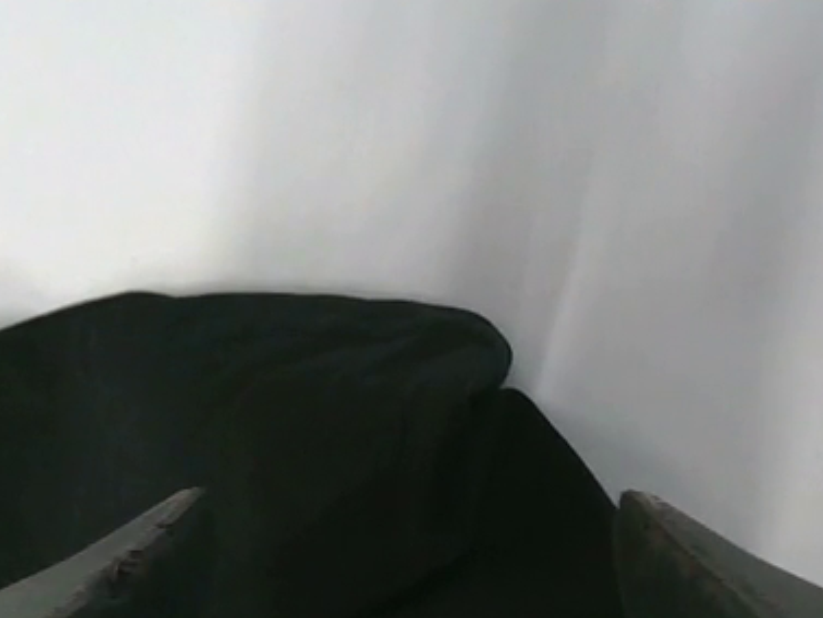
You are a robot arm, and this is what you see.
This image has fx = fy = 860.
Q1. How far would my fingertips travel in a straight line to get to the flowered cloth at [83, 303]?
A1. I can't answer that: there isn't a flowered cloth in the photo.

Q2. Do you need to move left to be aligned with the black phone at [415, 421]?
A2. I don't see any black phone in this image.

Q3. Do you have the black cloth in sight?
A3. yes

